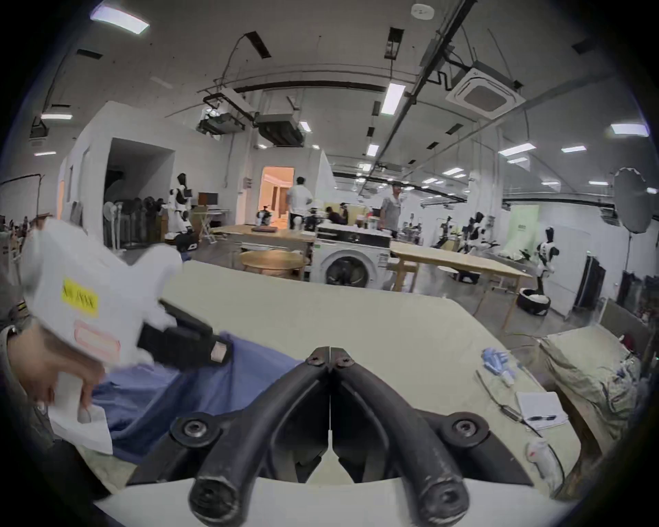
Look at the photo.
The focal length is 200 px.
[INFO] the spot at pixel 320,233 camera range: 4.8 ft
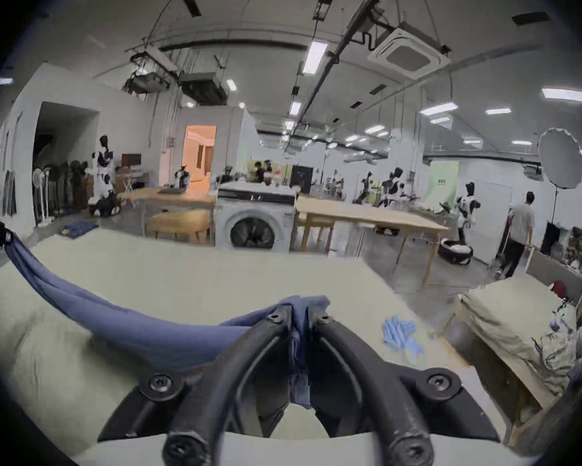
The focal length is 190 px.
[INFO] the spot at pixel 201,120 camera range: 16.7 ft
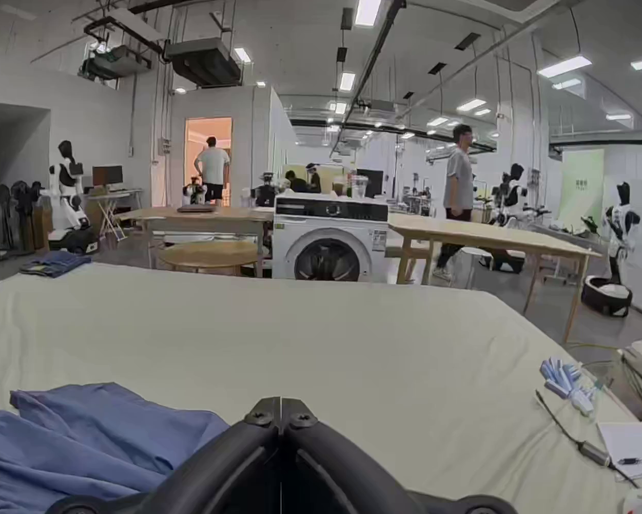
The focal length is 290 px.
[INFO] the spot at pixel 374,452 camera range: 1.1 ft
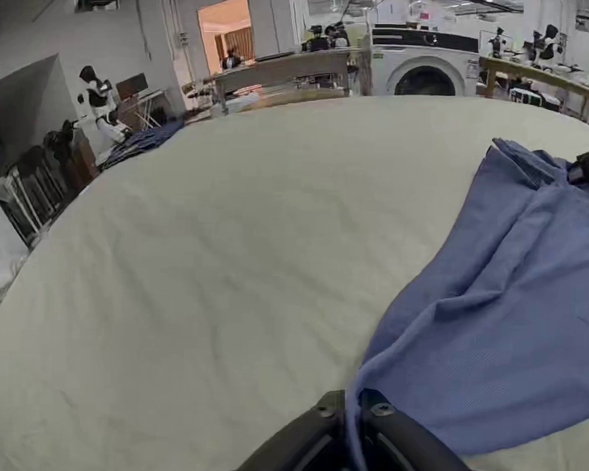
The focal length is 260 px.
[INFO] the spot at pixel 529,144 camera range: 1.3 ft
